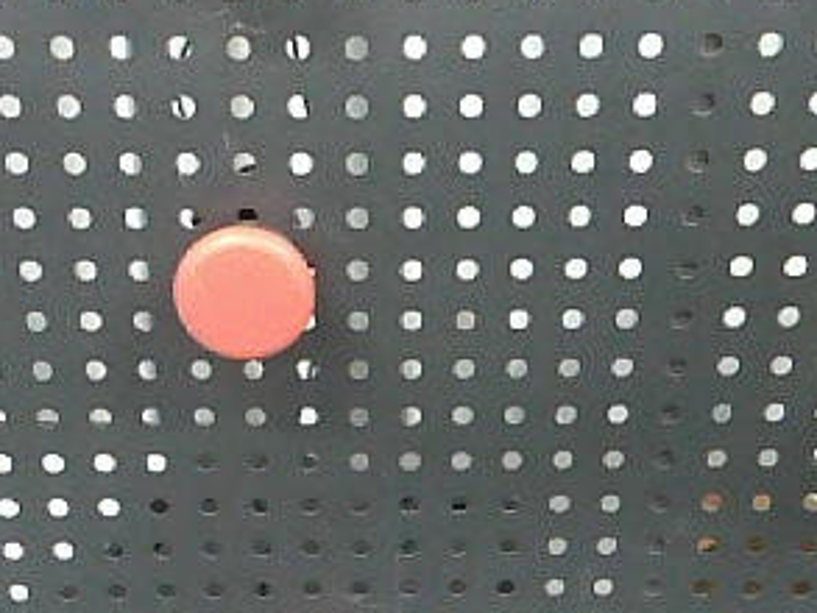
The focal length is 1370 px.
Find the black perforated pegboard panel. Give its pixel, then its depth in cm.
(121, 419), 41.7 cm
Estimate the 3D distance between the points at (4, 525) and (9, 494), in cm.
1.2
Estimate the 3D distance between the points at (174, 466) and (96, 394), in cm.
3.4
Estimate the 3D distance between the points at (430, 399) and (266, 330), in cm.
6.1
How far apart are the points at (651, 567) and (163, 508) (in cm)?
15.7
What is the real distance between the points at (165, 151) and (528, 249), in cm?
10.6
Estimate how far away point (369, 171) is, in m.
0.38
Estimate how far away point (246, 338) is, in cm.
38.3
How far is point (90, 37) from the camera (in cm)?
36.8
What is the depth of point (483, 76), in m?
0.37
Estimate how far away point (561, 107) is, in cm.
37.5
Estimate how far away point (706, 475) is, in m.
0.43
